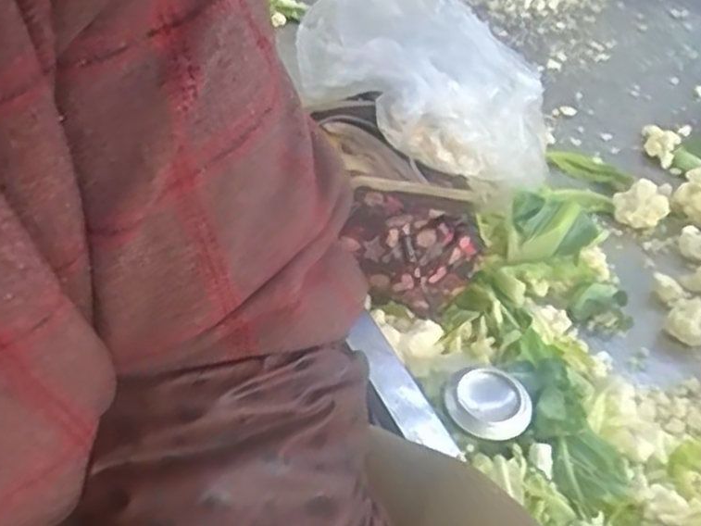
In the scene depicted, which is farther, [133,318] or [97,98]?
[133,318]

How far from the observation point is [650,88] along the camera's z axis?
1121 mm

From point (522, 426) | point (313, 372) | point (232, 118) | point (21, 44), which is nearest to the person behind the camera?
point (21, 44)

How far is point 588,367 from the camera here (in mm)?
667

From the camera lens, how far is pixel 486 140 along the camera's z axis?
0.741 metres

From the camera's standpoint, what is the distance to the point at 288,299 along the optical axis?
0.936ft

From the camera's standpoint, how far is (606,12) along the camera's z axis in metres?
1.274

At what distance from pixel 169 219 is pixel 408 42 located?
542 millimetres

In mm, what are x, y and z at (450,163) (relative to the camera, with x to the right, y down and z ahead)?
(95, -95, 711)

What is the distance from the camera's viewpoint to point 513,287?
2.285 feet

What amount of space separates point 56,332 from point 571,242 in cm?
62.0

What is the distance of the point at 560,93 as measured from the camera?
110.5 cm

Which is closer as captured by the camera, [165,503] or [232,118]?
[232,118]

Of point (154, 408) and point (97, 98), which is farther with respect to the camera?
point (154, 408)

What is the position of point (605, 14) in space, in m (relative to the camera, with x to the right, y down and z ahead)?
(0.428, -0.419, 1.271)

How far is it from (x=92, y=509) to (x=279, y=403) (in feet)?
0.275

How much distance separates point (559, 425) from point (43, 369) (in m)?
0.428

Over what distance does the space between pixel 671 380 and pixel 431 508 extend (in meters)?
0.434

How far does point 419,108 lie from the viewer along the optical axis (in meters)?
0.704

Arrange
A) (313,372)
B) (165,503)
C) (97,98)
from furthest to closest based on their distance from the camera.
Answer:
(313,372), (165,503), (97,98)

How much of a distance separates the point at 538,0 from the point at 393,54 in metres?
0.727

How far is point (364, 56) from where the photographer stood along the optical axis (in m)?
0.723

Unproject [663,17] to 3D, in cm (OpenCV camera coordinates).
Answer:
(53.1, -41.8, 128.9)
